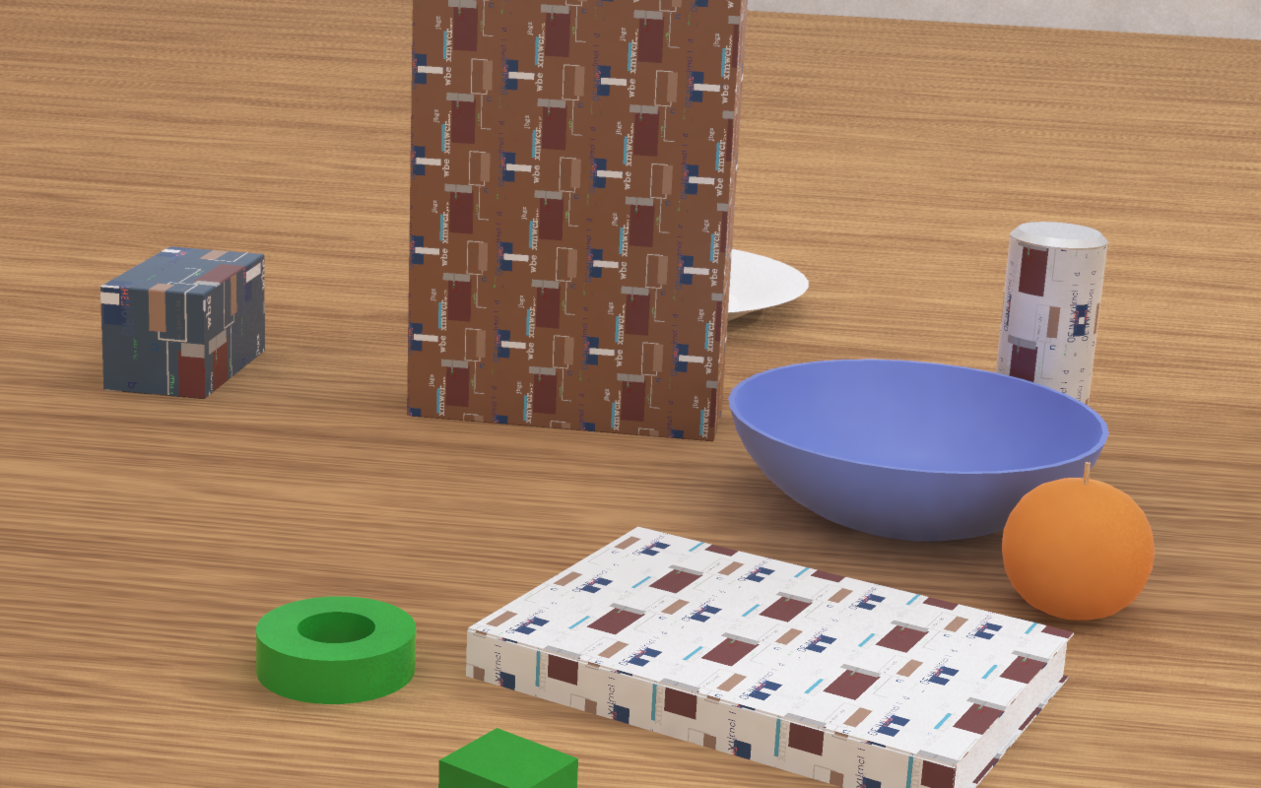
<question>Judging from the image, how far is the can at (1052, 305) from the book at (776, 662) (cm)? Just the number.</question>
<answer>36.3</answer>
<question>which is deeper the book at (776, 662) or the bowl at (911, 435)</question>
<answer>bowl</answer>
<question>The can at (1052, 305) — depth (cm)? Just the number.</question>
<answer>106.9</answer>
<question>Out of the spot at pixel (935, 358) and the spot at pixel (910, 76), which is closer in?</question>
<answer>spot at pixel (935, 358)</answer>
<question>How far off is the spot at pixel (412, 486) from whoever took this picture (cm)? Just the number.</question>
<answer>103.2</answer>
